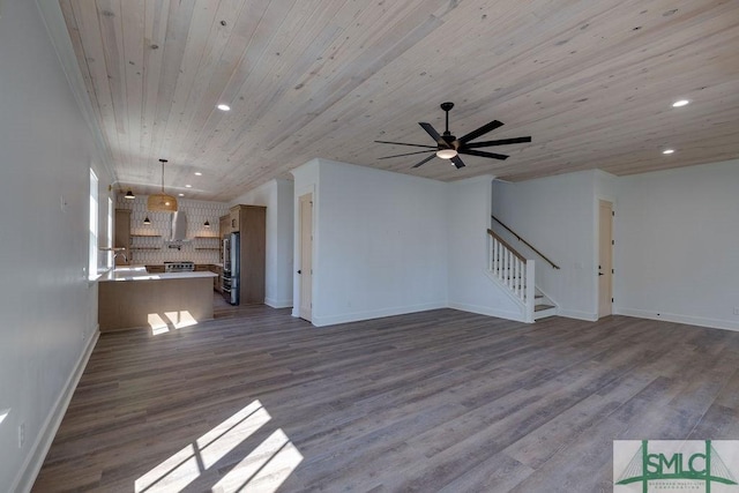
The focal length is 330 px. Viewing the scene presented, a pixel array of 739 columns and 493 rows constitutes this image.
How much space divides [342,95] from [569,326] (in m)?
5.52

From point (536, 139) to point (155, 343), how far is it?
6.12 metres

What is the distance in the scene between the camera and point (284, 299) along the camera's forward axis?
767 cm

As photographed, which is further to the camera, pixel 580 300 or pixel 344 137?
pixel 580 300

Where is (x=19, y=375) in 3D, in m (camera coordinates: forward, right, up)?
(1.77, -1.88, -0.69)

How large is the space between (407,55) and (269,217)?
604 centimetres

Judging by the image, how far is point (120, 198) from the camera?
997cm

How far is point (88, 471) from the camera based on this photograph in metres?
2.03

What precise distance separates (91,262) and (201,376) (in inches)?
98.0

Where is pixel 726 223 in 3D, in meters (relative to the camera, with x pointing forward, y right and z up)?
(5.76, 6.22, 0.40)

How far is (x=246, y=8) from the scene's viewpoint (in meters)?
2.15

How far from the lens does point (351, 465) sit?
6.94 feet

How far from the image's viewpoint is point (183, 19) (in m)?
2.26

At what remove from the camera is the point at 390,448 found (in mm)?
2301

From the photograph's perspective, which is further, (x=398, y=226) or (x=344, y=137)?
(x=398, y=226)

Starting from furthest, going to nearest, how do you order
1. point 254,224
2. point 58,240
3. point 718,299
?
point 254,224 → point 718,299 → point 58,240

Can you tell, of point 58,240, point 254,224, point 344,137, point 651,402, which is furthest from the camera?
point 254,224

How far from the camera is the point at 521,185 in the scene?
25.2 ft

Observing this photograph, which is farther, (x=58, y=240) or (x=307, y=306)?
(x=307, y=306)

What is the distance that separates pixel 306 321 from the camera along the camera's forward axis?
616 cm

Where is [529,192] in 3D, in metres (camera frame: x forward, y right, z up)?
(7.53, 3.64, 1.23)

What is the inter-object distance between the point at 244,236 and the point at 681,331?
8713mm

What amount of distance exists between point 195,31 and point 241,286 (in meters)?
6.24
